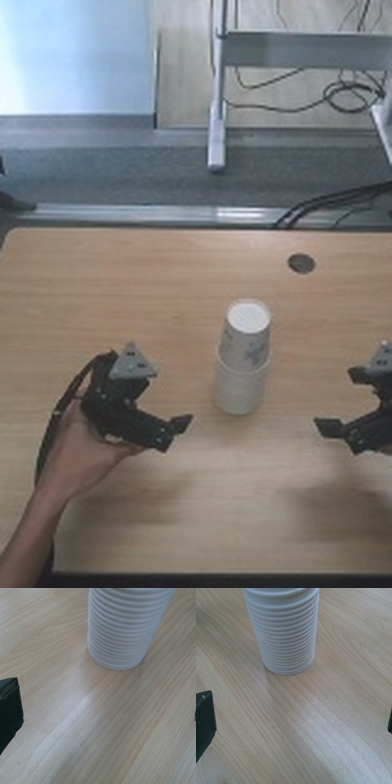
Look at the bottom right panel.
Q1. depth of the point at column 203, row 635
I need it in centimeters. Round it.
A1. 28 cm

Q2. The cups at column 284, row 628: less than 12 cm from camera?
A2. no

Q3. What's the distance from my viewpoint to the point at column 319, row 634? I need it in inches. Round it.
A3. 11 in

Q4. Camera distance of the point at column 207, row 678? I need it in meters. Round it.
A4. 0.23 m

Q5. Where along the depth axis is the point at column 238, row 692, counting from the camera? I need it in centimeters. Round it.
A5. 22 cm

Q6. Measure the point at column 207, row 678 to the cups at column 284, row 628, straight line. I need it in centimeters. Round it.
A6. 13 cm

